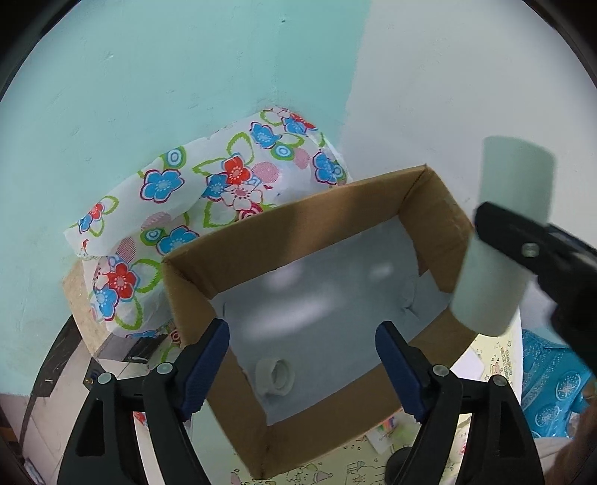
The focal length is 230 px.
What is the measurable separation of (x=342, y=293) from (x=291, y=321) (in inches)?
2.51

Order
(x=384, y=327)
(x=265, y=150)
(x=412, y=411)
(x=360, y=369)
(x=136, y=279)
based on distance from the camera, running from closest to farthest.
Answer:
(x=412, y=411)
(x=384, y=327)
(x=360, y=369)
(x=136, y=279)
(x=265, y=150)

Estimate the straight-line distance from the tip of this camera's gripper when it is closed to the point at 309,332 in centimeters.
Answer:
10.6

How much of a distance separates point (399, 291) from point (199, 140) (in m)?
0.433

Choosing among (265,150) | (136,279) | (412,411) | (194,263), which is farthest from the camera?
(265,150)

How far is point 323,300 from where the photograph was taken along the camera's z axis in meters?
0.237

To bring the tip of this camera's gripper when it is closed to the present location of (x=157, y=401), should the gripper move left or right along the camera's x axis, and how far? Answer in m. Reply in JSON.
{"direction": "left", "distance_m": 0.048}

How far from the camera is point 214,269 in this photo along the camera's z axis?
0.176 meters

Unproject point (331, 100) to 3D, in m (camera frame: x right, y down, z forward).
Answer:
(0.064, -0.311, 0.409)

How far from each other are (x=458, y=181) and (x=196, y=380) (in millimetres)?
458

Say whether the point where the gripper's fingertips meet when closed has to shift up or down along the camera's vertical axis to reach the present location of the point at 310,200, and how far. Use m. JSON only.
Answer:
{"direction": "up", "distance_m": 0.069}

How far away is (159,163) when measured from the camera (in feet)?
1.136

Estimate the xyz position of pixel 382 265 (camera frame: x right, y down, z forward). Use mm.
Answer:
(94, 22, 255)

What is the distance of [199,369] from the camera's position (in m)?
0.077

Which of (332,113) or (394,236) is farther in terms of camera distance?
(332,113)

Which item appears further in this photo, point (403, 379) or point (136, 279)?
point (136, 279)

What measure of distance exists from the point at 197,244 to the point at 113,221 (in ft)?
0.986

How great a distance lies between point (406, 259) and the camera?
255 millimetres

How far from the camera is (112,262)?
0.957 feet

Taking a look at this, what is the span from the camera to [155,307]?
1.031ft

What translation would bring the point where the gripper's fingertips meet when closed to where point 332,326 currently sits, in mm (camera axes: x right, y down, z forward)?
(32, 49, 97)

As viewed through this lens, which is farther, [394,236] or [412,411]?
[394,236]

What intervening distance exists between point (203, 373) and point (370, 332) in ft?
0.624

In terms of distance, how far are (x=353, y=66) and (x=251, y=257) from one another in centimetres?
39.9

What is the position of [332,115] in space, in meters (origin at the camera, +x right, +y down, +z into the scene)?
(0.067, -0.286, 0.433)

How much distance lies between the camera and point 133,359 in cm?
34.5

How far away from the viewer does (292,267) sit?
23.9cm
